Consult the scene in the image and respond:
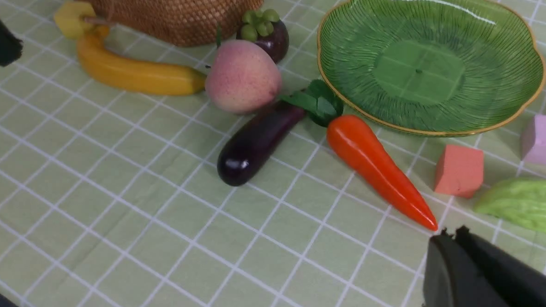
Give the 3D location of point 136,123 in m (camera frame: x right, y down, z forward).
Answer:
(-0.156, -0.034, 0.487)

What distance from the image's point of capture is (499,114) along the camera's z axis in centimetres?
44.3

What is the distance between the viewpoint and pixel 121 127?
0.486 m

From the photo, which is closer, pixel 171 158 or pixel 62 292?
pixel 62 292

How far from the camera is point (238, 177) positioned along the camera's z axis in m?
0.409

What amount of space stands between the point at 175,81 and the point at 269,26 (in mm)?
124

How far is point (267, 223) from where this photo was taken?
0.406m

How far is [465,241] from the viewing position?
4.06 inches

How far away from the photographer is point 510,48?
49.1 centimetres

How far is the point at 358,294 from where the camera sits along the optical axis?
1.190 ft

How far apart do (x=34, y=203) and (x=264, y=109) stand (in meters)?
0.252

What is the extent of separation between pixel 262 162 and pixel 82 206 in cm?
18.6

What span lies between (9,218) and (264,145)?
0.862 feet

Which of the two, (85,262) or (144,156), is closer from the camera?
(85,262)

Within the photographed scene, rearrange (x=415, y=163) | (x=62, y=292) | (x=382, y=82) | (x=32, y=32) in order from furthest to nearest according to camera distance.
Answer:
(x=32, y=32), (x=382, y=82), (x=415, y=163), (x=62, y=292)

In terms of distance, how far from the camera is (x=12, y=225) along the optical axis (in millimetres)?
423

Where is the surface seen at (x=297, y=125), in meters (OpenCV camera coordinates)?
(0.028, -0.032, 0.473)

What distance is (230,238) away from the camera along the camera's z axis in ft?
1.310

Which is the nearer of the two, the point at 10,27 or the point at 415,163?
the point at 415,163

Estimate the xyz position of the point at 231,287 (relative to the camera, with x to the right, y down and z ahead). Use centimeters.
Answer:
(-3.7, 12.0, 37.3)

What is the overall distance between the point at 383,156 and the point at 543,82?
19.3 centimetres

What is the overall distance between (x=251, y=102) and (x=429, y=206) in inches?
8.23

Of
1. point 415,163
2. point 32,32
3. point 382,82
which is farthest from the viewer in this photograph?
point 32,32
